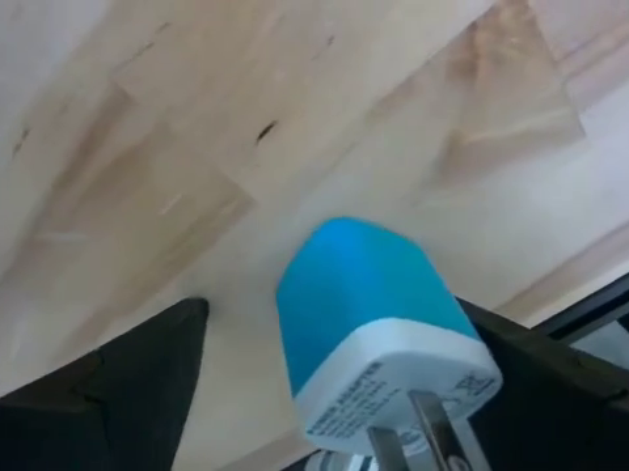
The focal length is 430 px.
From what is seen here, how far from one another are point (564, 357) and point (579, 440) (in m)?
0.014

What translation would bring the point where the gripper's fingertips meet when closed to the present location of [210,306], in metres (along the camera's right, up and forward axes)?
(-0.030, 0.001, 0.003)

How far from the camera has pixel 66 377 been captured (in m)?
0.060

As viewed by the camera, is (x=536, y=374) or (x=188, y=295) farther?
(x=188, y=295)

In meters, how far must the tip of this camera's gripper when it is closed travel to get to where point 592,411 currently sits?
0.061

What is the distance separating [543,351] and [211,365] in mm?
89

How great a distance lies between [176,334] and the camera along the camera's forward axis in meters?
0.081

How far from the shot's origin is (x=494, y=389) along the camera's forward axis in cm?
8.0

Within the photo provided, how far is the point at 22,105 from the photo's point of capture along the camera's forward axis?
7.7 centimetres

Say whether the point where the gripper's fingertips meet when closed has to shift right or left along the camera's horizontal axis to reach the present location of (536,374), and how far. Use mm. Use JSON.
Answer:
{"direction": "right", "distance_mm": 35}

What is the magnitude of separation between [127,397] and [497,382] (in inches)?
2.52

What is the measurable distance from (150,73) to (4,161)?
35 millimetres

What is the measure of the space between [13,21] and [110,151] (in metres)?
0.027

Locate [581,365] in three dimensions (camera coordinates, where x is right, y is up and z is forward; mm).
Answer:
(43, -21, 71)

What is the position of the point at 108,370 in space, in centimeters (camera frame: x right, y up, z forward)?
(-3.2, -2.1, 6.3)

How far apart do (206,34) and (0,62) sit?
3.7 centimetres

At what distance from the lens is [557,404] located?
0.223 feet

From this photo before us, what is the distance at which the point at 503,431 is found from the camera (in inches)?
3.20

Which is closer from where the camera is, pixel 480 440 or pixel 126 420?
pixel 126 420

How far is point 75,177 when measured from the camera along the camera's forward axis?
0.087 meters

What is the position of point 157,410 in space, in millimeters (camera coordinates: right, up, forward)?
(-28, -31, 73)

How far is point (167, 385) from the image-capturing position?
3.01 inches

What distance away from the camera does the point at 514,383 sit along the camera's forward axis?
78 millimetres
